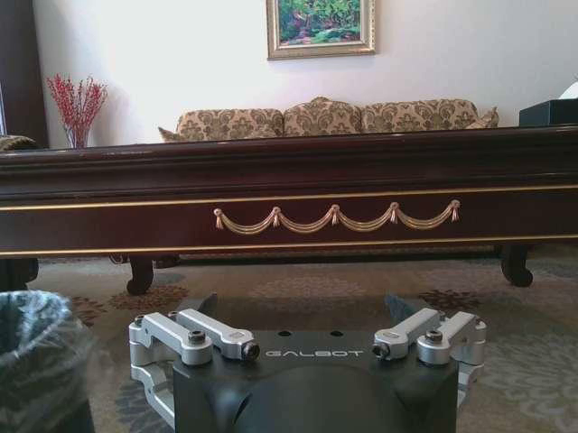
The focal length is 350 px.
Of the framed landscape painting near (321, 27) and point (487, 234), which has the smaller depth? Point (487, 234)
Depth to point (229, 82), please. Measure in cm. 267.3 cm
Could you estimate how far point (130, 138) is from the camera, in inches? 107.6 in
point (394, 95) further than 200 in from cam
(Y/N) N
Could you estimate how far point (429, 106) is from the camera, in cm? 231.3 cm
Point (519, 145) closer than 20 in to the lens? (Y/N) N
